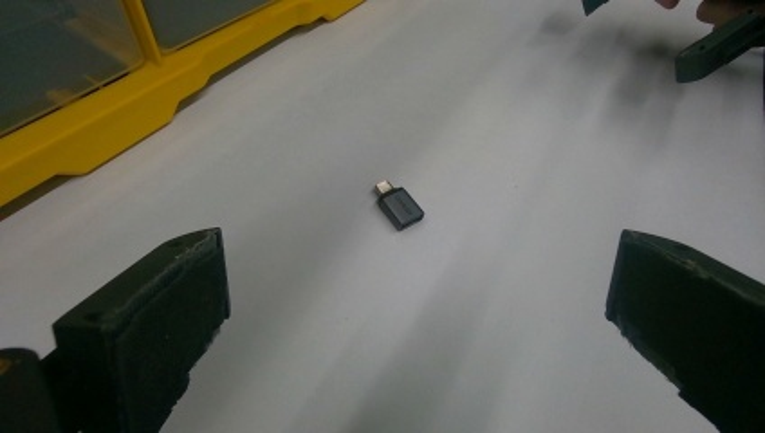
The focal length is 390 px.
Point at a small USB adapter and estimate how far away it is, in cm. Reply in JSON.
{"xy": [399, 206], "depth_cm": 18.8}
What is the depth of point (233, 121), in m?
0.216
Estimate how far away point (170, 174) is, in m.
0.190
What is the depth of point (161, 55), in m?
0.197
